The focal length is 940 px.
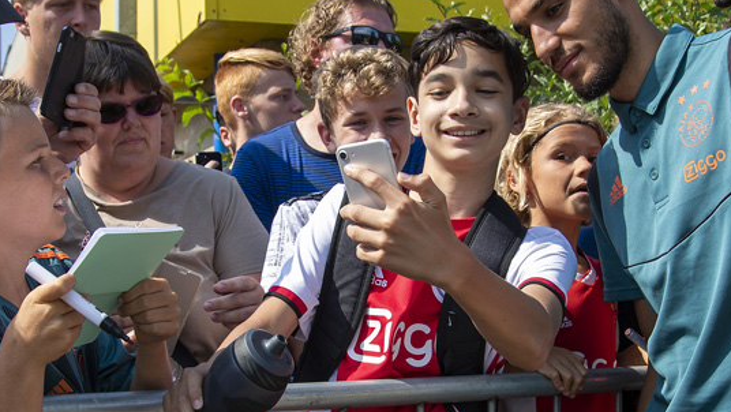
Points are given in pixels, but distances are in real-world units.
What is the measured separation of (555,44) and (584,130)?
31.9 inches

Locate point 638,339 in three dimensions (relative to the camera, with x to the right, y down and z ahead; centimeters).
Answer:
(77, 37, 263)

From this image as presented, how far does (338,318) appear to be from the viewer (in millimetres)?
2549

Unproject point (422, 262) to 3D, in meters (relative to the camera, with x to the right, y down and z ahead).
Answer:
(0.12, 0.12, 2.07)

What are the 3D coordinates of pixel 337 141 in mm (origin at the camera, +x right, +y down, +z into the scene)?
(-100, -232, 3381)

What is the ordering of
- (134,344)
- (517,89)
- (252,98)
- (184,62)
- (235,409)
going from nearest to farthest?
(235,409) → (134,344) → (517,89) → (252,98) → (184,62)

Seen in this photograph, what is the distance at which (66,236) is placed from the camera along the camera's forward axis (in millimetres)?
2933

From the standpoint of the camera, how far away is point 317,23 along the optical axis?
4.17m

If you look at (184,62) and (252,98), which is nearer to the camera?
(252,98)

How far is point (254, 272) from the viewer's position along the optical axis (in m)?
3.12

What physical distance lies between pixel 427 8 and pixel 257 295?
7.51m

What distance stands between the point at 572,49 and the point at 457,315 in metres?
0.78

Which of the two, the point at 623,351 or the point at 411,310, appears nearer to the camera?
the point at 411,310

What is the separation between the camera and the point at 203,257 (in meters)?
3.07

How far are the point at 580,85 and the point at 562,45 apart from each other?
12 centimetres

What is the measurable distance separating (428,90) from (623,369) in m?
1.00

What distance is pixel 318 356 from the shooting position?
8.42 ft

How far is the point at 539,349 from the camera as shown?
2.32 metres

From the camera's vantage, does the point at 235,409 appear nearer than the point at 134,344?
Yes

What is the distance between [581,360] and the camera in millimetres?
2663

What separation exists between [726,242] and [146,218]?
5.88 feet

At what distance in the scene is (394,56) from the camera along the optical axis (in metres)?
3.44

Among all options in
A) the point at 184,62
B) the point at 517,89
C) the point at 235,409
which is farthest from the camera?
the point at 184,62
